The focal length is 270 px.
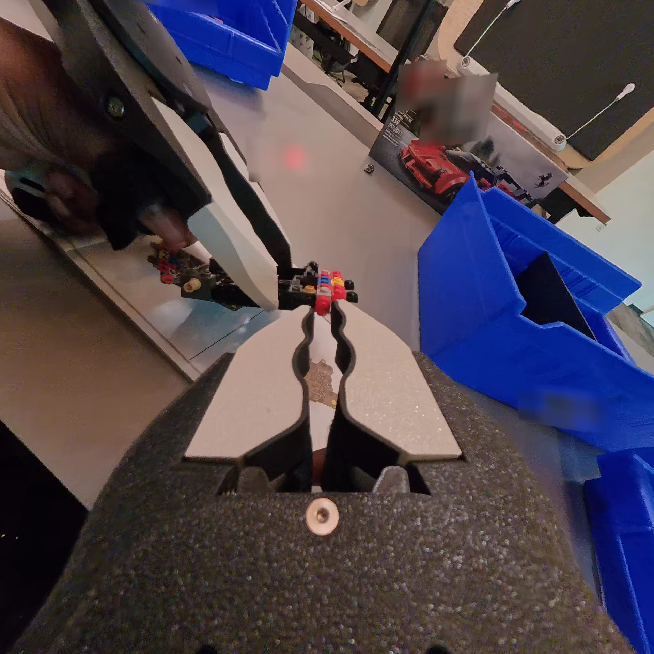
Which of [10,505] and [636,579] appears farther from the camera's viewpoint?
[636,579]

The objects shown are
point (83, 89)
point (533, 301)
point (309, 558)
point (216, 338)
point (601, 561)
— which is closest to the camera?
point (309, 558)

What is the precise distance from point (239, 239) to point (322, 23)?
2.210 m

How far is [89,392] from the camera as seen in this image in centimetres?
13.2

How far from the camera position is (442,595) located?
0.134 ft

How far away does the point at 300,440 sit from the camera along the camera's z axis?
0.237 ft

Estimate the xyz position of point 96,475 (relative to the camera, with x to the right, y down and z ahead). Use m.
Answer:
(-0.099, 0.064, 0.118)

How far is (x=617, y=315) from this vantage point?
3251 mm

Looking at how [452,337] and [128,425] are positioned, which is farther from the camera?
[452,337]

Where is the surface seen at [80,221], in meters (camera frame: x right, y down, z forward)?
(-0.130, -0.055, 0.145)

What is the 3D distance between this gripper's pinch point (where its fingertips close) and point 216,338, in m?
0.076

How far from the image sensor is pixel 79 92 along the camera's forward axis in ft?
0.340

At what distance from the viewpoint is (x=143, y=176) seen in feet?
0.354

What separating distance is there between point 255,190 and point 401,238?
0.247 m

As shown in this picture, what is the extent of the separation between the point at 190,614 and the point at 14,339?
0.162 meters

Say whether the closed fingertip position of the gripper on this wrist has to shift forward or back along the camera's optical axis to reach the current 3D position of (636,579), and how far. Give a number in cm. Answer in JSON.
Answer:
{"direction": "forward", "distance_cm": 3.7}

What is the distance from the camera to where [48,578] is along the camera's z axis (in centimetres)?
10.4

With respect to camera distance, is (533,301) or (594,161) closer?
(533,301)

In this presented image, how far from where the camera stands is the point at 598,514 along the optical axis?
22.7 cm

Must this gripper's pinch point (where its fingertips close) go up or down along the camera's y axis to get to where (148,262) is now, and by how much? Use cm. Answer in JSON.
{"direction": "up", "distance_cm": 3.2}

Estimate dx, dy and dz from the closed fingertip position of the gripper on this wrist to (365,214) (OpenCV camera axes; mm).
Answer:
(51, -137, 214)

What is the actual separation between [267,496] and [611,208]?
16.119 feet

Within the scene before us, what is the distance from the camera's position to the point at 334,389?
0.633 feet

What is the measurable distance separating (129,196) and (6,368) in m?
0.097

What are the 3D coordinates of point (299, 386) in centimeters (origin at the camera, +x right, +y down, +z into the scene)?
(-0.8, 1.8, 8.2)

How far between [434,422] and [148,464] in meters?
0.069

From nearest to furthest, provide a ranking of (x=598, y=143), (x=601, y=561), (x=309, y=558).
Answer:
(x=309, y=558), (x=601, y=561), (x=598, y=143)
